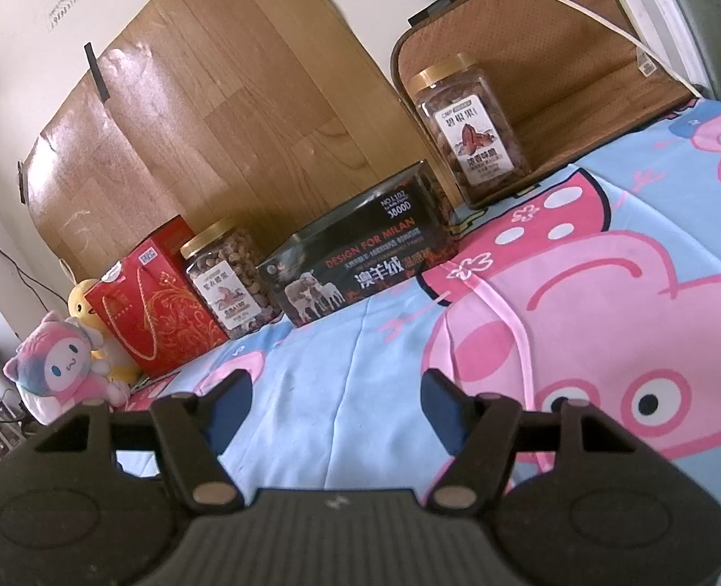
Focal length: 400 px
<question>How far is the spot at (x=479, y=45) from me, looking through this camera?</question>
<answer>It's roughly 45.3 centimetres from the lens.</answer>
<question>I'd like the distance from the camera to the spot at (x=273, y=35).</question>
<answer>Around 48.7 centimetres.</answer>
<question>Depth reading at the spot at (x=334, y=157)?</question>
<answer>I'd say 57.1 centimetres.</answer>
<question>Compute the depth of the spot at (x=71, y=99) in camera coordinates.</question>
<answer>That's 55.0 centimetres.</answer>
